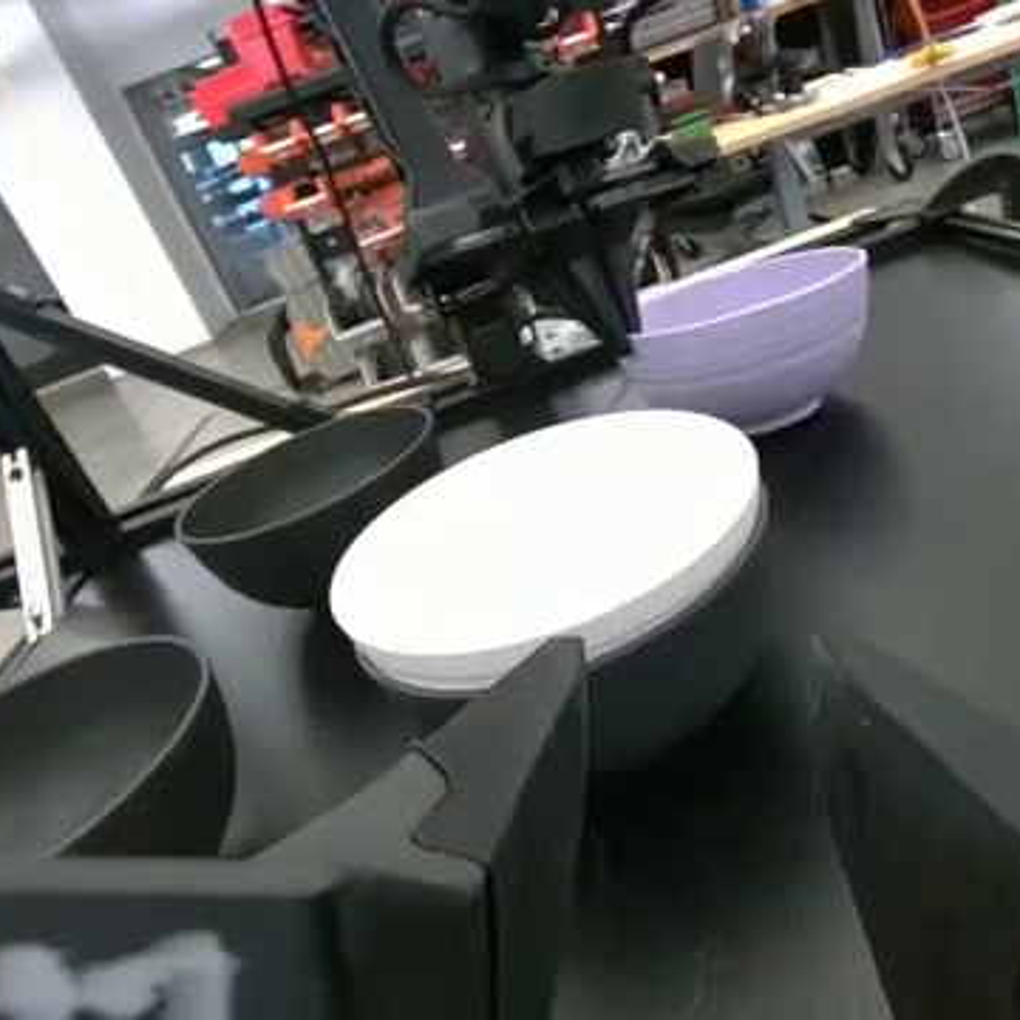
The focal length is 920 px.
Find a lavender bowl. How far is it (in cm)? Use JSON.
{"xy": [752, 335], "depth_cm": 46.5}
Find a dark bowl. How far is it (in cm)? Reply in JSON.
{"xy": [293, 485], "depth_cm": 57.3}
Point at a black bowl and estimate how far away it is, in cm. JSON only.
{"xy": [664, 681], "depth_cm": 26.4}
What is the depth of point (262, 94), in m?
2.389
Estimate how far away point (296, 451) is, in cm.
58.3
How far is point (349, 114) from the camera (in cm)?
244.6
